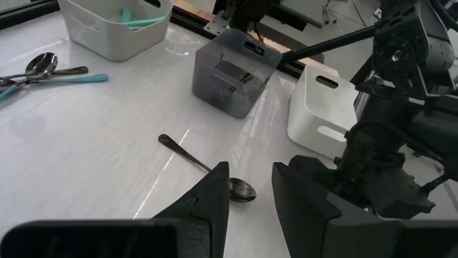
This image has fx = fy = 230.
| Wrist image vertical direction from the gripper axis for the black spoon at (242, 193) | Down. |
